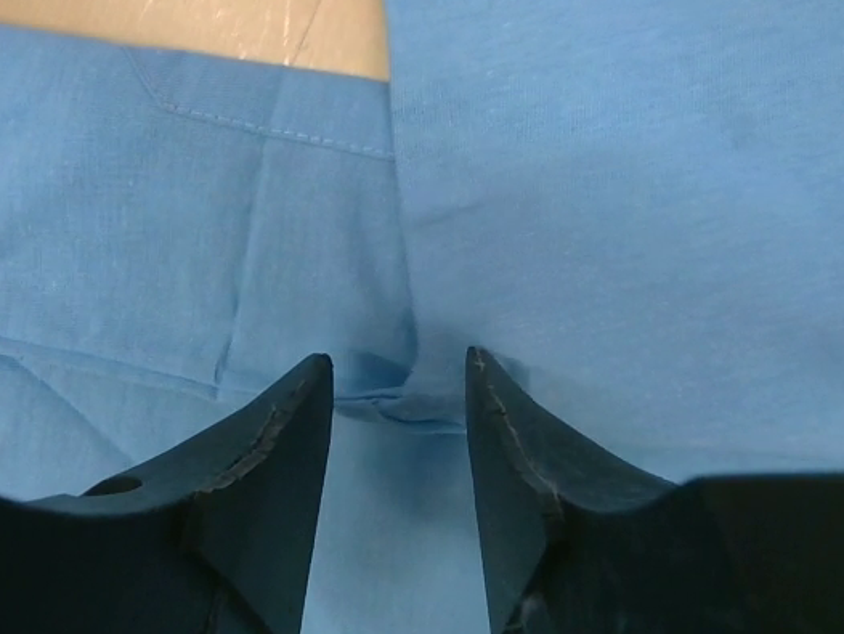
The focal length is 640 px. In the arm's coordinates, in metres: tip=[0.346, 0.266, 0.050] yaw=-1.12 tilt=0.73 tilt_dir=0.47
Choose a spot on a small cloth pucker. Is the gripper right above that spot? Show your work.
Small cloth pucker: at (393, 395)
Going straight down, the gripper lands at: (400, 358)
Error right in the image ≈ -0.003 m
Error up in the image ≈ -0.010 m
Image right, in the arm's axes = (cos(yaw), sin(yaw)) = (cos(-1.12), sin(-1.12)) = (0.436, -0.900)
Image up, in the arm's axes = (-sin(yaw), cos(yaw)) = (0.900, 0.436)
Move = error right * image right + error up * image up = -0.003 * (0.436, -0.900) + (-0.010) * (0.900, 0.436) = (-0.010, -0.002) m
New position = tip + move = (0.346, 0.266) + (-0.010, -0.002) = (0.336, 0.264) m
Length of the move = sqrt((-0.010)^2 + (-0.002)^2) = 0.010 m
Lined up (within 0.02 m)? 0.010 < 0.02, so yes
